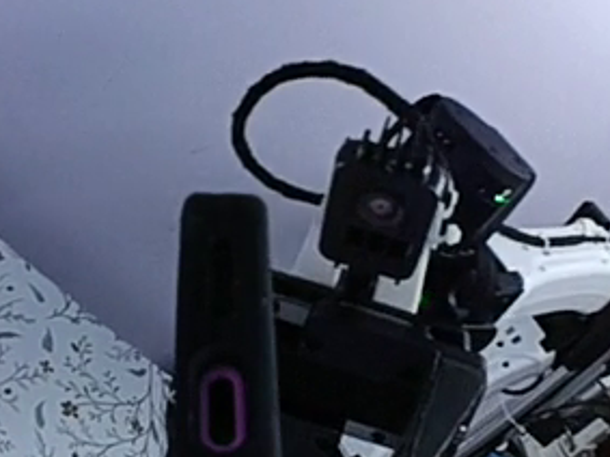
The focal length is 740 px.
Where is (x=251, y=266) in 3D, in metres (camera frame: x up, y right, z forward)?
(-0.005, -0.007, 0.091)

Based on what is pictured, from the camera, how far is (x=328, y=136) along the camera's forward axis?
0.724 m

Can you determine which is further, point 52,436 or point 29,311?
point 29,311

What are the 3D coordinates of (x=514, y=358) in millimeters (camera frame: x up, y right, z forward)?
(-108, 172, 585)

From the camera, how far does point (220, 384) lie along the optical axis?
0.262 ft

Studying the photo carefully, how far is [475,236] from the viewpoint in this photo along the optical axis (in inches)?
13.42

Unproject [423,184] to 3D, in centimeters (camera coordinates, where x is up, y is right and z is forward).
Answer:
(1.4, 3.8, 23.2)

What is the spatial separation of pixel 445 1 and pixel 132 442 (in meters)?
0.507

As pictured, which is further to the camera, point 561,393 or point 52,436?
point 561,393

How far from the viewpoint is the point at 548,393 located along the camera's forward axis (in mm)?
836

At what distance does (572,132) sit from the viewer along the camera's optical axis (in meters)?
0.729

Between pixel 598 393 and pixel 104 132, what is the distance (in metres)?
0.646

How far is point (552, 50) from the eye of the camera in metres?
0.694

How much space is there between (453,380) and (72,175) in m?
0.570

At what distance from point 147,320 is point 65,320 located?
4.72 inches

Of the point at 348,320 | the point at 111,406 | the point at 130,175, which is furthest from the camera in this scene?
the point at 130,175

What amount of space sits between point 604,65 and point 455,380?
0.556 m

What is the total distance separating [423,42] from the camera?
0.689 m

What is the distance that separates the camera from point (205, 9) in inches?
26.46

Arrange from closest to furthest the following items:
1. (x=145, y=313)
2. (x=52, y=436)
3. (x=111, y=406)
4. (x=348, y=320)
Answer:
(x=348, y=320)
(x=52, y=436)
(x=111, y=406)
(x=145, y=313)

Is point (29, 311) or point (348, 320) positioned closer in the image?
point (348, 320)

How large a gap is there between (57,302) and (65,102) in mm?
203

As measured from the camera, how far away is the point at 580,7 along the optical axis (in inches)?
26.66
